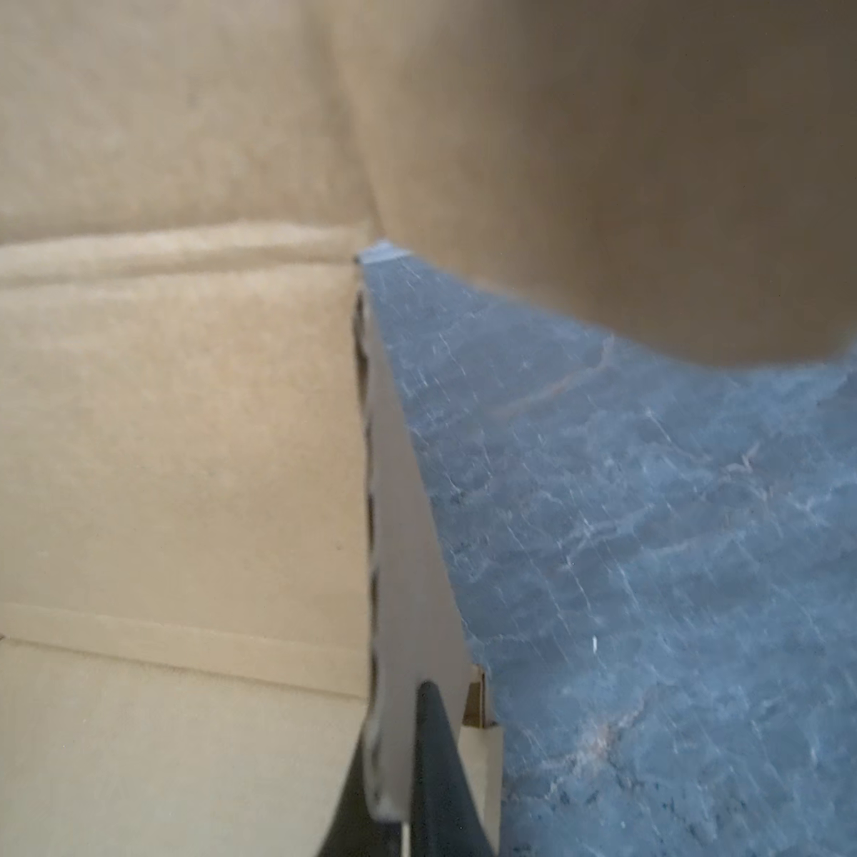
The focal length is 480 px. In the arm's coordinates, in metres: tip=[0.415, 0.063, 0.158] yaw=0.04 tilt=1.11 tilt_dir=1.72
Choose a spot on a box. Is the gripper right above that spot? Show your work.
Box: at (83, 456)
Spot straight below the gripper: (403, 704)
Offset right in the image ≈ -0.055 m
Offset up in the image ≈ 0.037 m
Image right, in the arm's axes = (cos(yaw), sin(yaw)) = (cos(0.04), sin(0.04)) = (0.999, 0.040)
Image up, in the arm's axes = (-sin(yaw), cos(yaw)) = (-0.040, 0.999)
Move = offset right * image right + offset up * image up = -0.055 * (0.999, 0.040) + 0.037 * (-0.040, 0.999) = (-0.056, 0.035) m
New position = tip + move = (0.415, 0.063) + (-0.056, 0.035) = (0.359, 0.098) m
Distance to move = sqrt((-0.056)^2 + 0.035^2) = 0.066 m
Lined up (within 0.02 m)? 0.066 >= 0.02, so no
